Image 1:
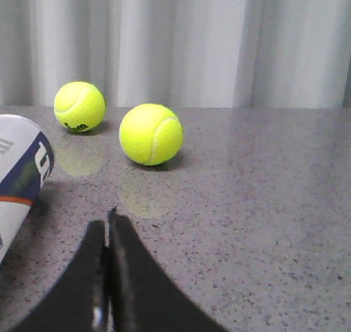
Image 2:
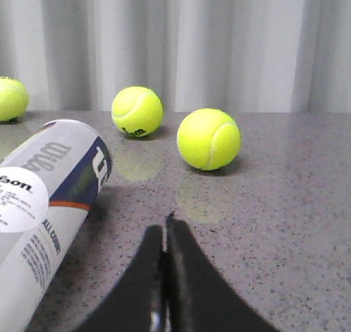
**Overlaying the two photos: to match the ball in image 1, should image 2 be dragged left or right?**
Left

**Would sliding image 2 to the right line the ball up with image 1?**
No

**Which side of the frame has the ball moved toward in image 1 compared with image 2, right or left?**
Left

